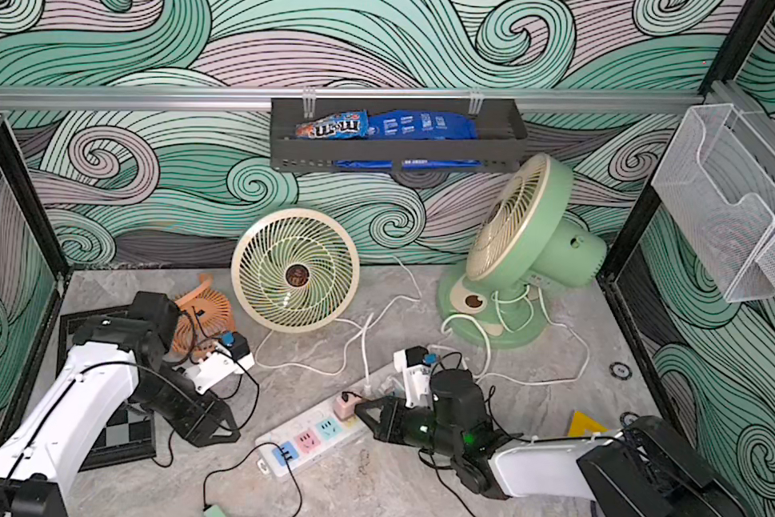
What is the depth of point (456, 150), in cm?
91.1
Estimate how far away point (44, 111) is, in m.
1.010
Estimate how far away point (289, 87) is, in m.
0.977
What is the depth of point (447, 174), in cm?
111.6
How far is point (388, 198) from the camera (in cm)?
115.9
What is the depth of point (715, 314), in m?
0.971
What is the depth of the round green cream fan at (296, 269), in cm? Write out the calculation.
Opposite edges: (251, 225), (340, 313)
Physical span ≈ 22.8 cm
Span in pixels = √((340 - 251)² + (313 - 225)²) = 125 px
Focal length ≈ 580 px
Depth = focal length · physical span / span in pixels = 580 · 22.8 / 125 = 105.8 cm
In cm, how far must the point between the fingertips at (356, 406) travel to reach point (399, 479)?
13.7
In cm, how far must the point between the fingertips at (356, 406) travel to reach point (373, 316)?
26.5
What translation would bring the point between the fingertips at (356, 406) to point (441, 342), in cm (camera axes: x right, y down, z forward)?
17.6, -9.2, 18.4
